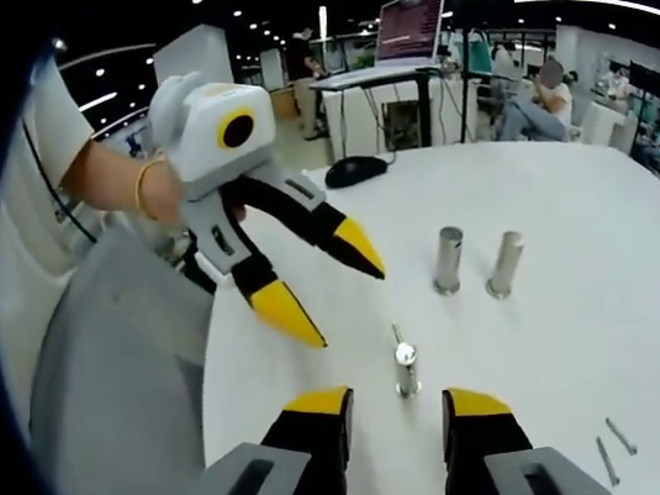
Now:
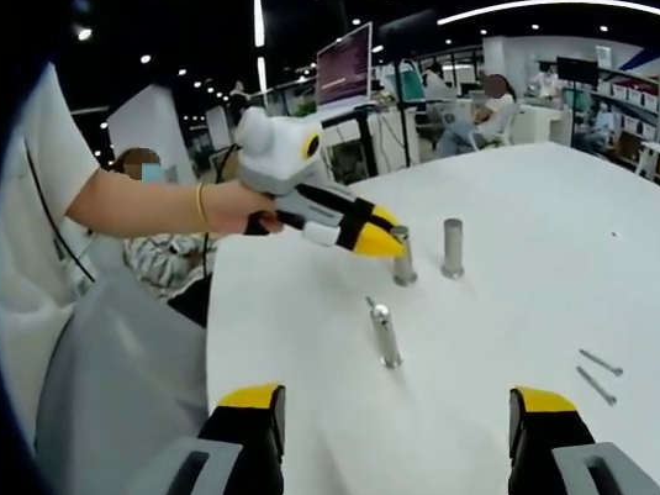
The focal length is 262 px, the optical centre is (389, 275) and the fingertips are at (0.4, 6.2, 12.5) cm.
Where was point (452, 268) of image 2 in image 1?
[498, 287]
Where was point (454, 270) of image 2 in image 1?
[500, 290]
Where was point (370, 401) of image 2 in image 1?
[376, 431]
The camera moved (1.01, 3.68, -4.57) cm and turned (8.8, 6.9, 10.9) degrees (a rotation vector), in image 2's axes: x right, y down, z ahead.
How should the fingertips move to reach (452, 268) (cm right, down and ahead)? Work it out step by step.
Same point in image 1: (498, 287)
Lens distortion: small
Without the rotation = (498, 287) rotated by (-8.8, -6.9, -10.9) degrees = (468, 309)
Shift in y = 309 - 268 = 41 px
Pixels from centre = 309 - 275 = 34 px
Depth = (focal length × move down - pixels from centre × move ahead) / shift = (262 × 3.68 - 34 × (-4.57)) / 41 = (964.16 - (-155.38)) / 41 = 1119.54 / 41 = 27.3 cm
Right of the camera = (x - centre x) × depth / focal length = (452 - 389) × 27.3 / 262 = 6.6 cm
Down from the camera = (y - centre y) × depth / focal length = (268 - 275) × 27.3 / 262 = -0.7 cm
Offset = (right, down, depth) - fingertips = (6.6, -0.7, 27.3) - (0.4, 6.2, 12.5) = (6.2, -6.9, 14.8) cm
If I closed now, would that point be between the fingertips? no
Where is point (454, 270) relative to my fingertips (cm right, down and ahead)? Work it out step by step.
Same point in image 1: (500, 290)
Lens distortion: small
Without the rotation = (500, 290) rotated by (-8.8, -6.9, -10.9) degrees = (470, 311)
Shift in y = 311 - 270 = 41 px
Pixels from centre = 311 - 275 = 36 px
Depth = (focal length × move down - pixels from centre × move ahead) / shift = (262 × 3.68 - 36 × (-4.57)) / 41 = (964.16 - (-164.52)) / 41 = 1128.68 / 41 = 27.5 cm
Right of the camera ≈ 7.0 cm
Down from the camera ≈ -0.5 cm
Offset = (right, down, depth) - fingertips = (7.0, -0.5, 27.5) - (0.4, 6.2, 12.5) = (6.6, -6.7, 15.0) cm
If I closed now, would that point be between the fingertips? no
